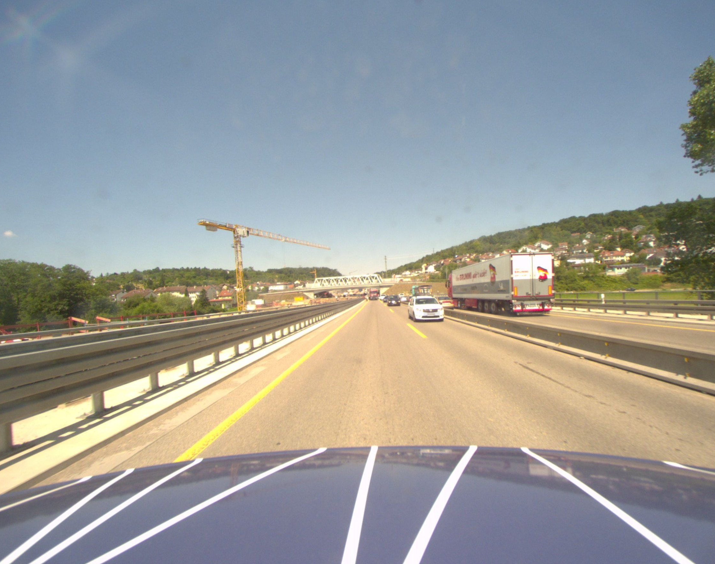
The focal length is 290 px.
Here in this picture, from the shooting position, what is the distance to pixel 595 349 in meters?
5.75

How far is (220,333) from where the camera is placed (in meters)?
6.86

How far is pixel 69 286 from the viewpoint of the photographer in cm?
7182

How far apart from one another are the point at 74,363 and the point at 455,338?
9.84 metres

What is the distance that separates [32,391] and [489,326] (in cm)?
1202

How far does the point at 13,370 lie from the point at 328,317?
20648 mm

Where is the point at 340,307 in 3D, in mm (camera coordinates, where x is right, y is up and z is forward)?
(-1567, -2749, 30539)

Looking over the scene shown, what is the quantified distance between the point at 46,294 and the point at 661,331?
9863 centimetres

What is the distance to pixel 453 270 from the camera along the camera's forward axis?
2980cm

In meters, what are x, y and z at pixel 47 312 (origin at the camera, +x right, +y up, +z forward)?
(-70.49, -7.27, 71.19)

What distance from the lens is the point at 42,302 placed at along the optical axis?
66845 millimetres

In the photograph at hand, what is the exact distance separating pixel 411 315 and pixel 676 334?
1134cm

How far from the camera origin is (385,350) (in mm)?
8893

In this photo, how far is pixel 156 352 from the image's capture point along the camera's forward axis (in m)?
4.99

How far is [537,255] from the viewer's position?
54.5 feet

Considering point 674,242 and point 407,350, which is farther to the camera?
point 674,242

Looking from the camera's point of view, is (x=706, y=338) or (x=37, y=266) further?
(x=37, y=266)

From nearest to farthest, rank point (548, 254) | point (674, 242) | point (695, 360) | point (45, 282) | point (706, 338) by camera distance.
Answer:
point (695, 360) < point (706, 338) < point (548, 254) < point (674, 242) < point (45, 282)

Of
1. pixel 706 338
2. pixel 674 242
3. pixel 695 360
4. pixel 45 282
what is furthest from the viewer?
pixel 45 282

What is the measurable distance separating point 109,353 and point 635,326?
17000mm

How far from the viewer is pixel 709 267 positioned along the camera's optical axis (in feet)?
60.7

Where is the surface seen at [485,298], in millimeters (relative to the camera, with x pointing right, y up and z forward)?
(9547, -1268, 20987)

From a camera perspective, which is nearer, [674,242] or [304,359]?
[304,359]
